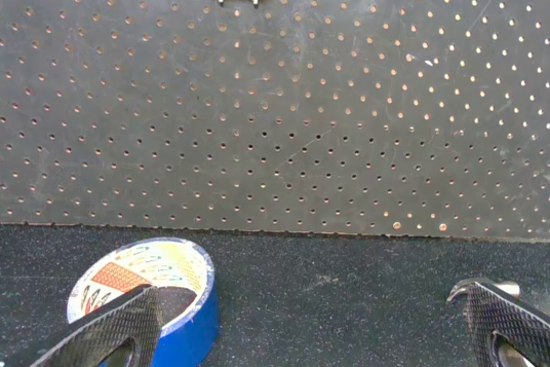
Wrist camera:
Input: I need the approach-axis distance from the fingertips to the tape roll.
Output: ~13.1 centimeters
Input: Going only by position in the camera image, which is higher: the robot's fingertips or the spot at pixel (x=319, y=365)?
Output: the robot's fingertips
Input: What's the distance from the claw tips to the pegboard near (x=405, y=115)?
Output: ~25.4 centimeters
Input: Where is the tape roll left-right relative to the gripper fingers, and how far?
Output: left by 12.2 centimeters
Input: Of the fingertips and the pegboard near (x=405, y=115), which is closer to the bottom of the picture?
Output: the fingertips
